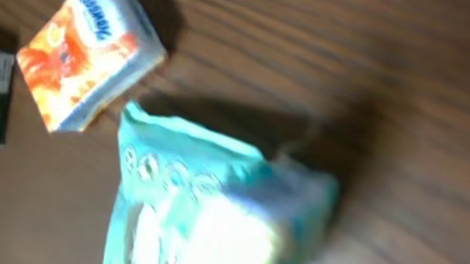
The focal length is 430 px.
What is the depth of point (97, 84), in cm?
20.2
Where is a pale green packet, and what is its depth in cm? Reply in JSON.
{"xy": [212, 205], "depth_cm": 13.4}
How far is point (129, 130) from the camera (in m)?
0.213
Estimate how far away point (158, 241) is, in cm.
19.3
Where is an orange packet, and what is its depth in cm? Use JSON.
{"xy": [96, 49], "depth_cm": 19.8}
